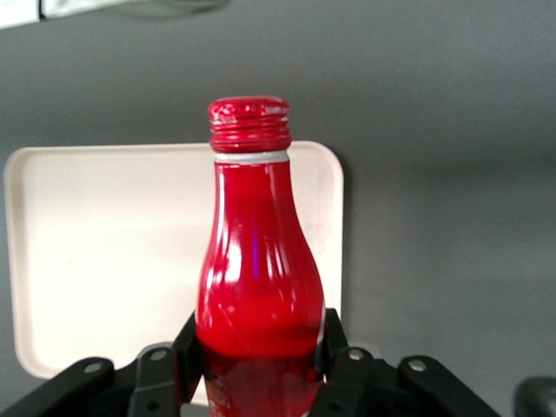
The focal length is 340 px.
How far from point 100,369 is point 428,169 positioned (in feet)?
0.897

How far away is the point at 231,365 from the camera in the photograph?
12.2 centimetres

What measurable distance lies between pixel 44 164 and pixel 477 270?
442 mm

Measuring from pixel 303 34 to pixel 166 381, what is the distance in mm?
297

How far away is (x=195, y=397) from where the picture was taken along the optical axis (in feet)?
1.123

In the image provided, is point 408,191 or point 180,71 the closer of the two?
point 408,191

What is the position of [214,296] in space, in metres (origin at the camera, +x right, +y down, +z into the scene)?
(-0.023, 0.032, 0.121)

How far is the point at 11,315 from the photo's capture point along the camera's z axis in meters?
0.377

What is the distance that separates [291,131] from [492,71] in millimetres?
173

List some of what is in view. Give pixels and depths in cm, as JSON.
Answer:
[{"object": "pale beige tray", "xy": [104, 252], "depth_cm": 35.4}, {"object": "bottle", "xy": [257, 279], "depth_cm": 11.7}]

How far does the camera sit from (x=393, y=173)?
29.3 cm

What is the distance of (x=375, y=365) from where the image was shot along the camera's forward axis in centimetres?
10.5

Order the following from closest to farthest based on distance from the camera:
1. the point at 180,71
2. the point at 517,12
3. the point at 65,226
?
the point at 517,12
the point at 180,71
the point at 65,226

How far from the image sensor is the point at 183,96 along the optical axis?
1.079 feet

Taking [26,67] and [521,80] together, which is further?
[26,67]

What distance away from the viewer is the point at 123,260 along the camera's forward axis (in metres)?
0.350

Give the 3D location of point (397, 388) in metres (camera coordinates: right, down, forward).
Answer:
(0.035, 0.052, 0.096)

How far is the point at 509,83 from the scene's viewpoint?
0.882ft
